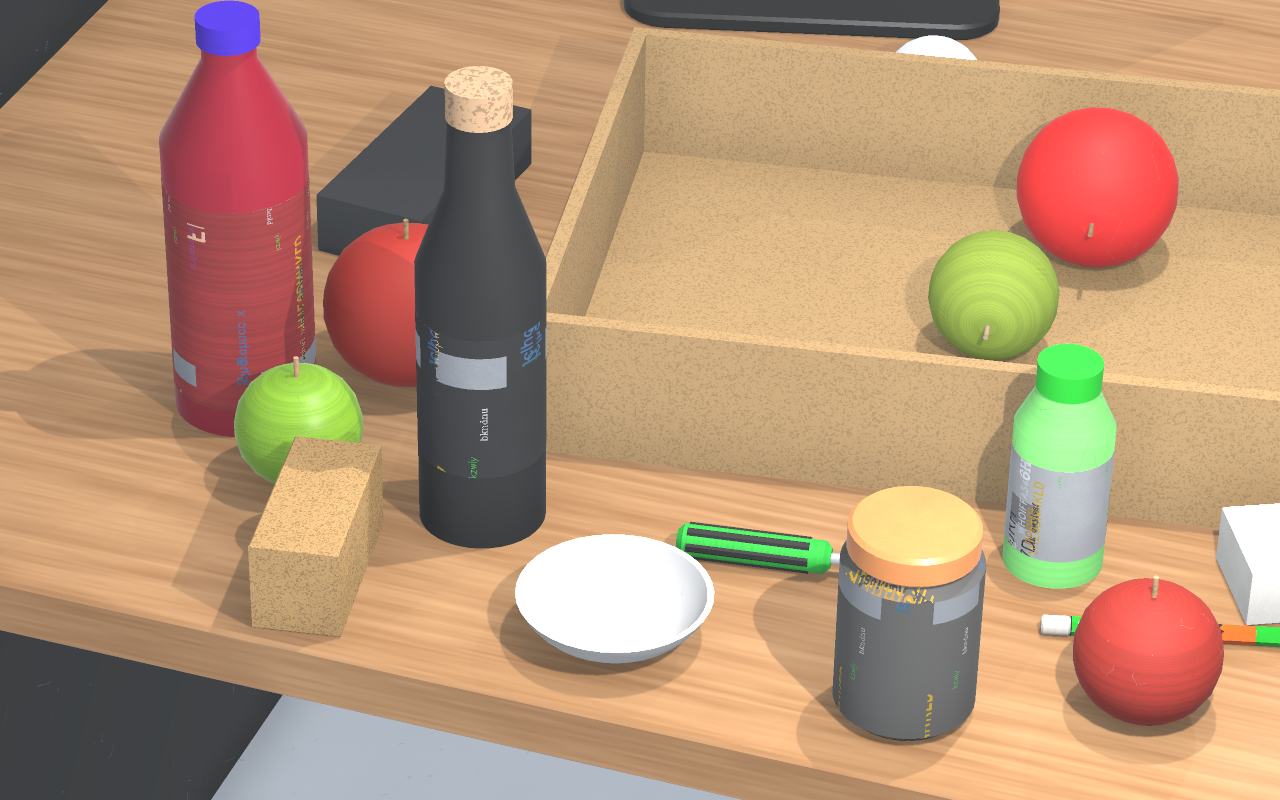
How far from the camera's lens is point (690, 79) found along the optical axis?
6.700 feet

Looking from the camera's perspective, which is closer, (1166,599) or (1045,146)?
(1166,599)

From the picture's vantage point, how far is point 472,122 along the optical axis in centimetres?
165.7

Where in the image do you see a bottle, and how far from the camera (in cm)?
(1060,472), 171.0 cm

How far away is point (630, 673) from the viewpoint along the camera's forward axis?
1688mm

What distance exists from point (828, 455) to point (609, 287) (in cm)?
20.1

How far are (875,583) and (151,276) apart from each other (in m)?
0.520

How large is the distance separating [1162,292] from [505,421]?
16.09 inches

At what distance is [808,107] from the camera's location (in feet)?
6.689

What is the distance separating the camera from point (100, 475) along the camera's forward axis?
71.28 inches

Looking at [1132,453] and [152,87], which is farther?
[152,87]

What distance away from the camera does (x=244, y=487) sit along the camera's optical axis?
1.804 metres

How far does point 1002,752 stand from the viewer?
164.5cm

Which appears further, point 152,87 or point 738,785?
point 152,87

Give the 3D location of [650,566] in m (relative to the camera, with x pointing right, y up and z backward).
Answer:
(0.005, -0.076, -1.734)

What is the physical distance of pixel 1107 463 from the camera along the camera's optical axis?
1.719 m

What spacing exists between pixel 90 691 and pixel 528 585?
29.51 inches

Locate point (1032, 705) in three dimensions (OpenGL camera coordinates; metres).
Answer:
(0.174, -0.135, -1.673)
